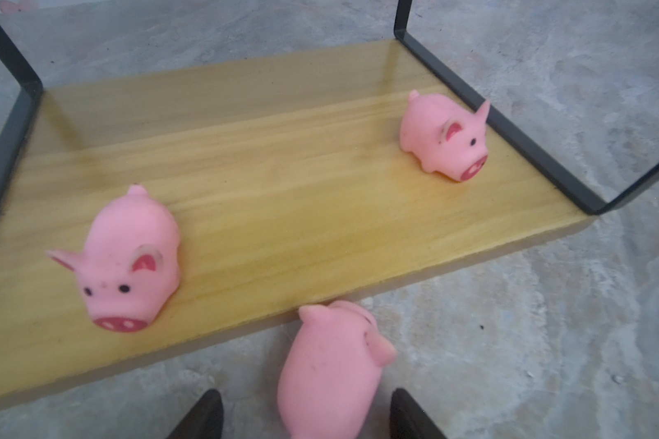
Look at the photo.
How far would the fingers have to move in a straight line to touch the small pink pig at pixel [341, 353]? -> About 2.4 centimeters
